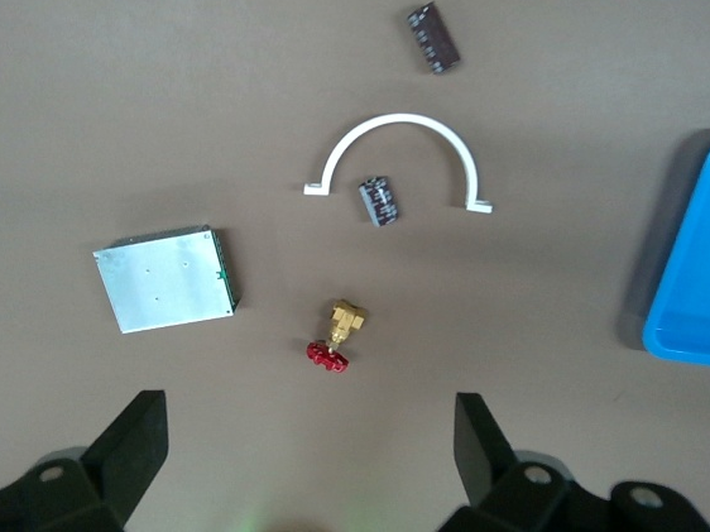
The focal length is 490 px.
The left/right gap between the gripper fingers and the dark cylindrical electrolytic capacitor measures 0.098 m to the right.
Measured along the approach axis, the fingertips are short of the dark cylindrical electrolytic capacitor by 0.322 m.
